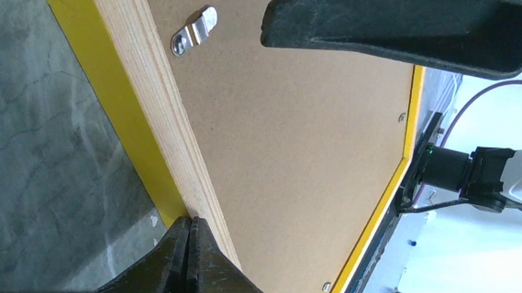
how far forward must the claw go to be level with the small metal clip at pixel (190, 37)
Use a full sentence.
Along the tool axis, the small metal clip at pixel (190, 37) sits beyond the tool tip by 4.6 cm.
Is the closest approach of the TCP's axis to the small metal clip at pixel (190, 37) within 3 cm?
No
